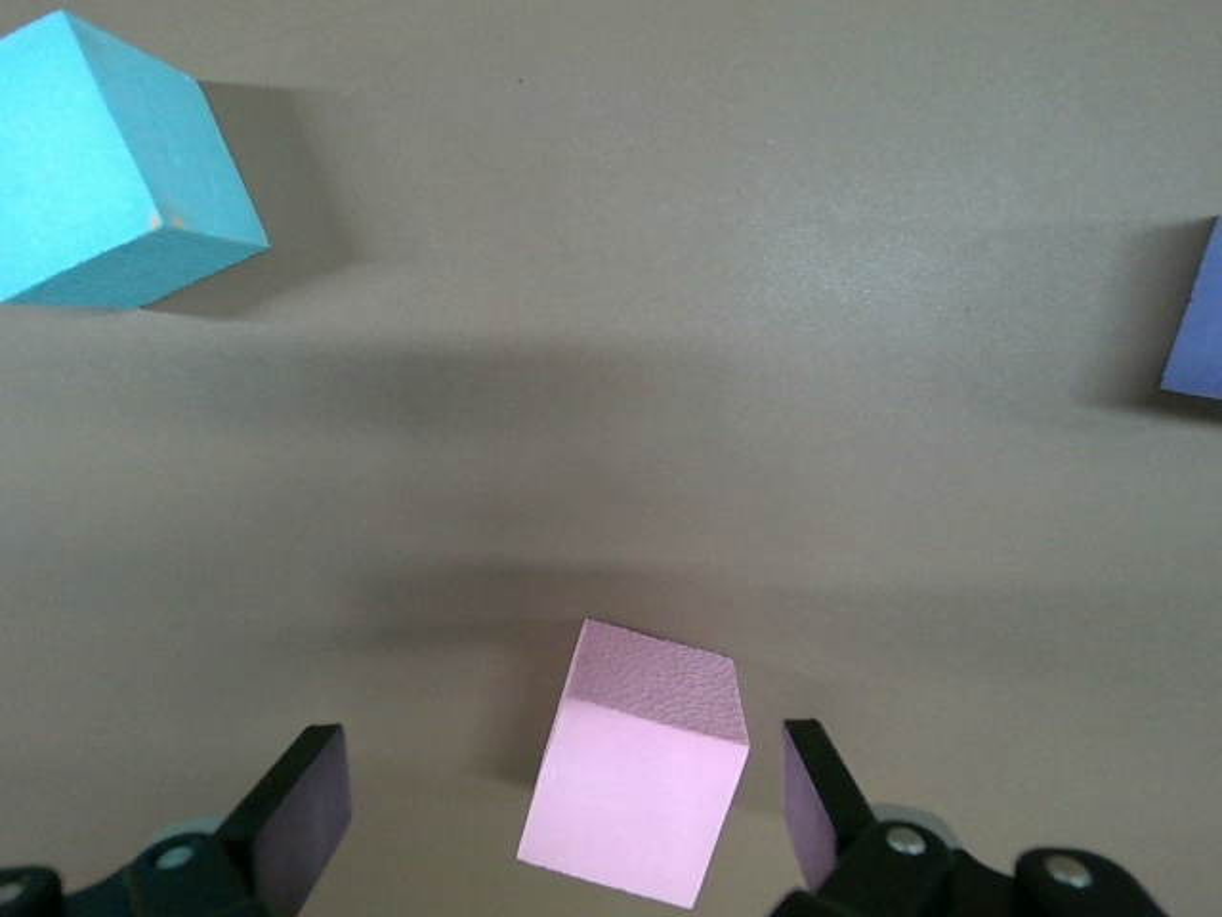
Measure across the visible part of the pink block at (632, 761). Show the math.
Real span: about 6.0 cm
Edge pixels: (551, 737), (734, 791)
Span in the image = sqrt((734 - 551)^2 + (791 - 737)^2) = 191 px
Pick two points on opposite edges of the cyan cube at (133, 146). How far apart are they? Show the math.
Real span: about 8.4 cm
Edge pixels: (133, 48), (133, 306)
Span in the image = 306 - 48 = 258 px
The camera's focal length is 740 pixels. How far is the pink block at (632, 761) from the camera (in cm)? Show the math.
Depth = focal length * real span / span in the image = 740 * 6.0 / 191 = 23.2 cm
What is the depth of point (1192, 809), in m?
0.284
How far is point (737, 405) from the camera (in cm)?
26.6
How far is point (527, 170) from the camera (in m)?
0.256
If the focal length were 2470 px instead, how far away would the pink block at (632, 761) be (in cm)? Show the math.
Depth = focal length * real span / span in the image = 2470 * 6.0 / 191 = 77.6 cm
